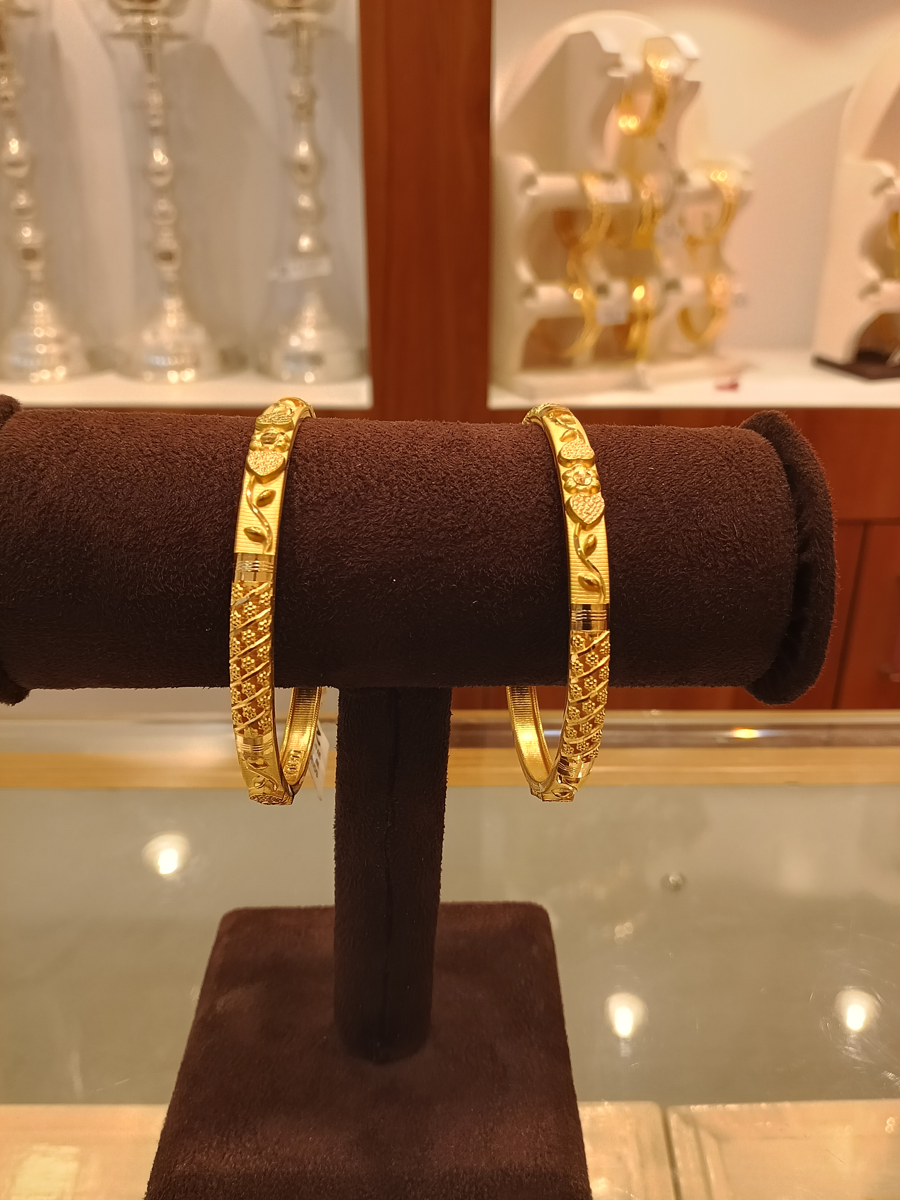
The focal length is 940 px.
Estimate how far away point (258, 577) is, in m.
0.154
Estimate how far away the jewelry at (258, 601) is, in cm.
15.7
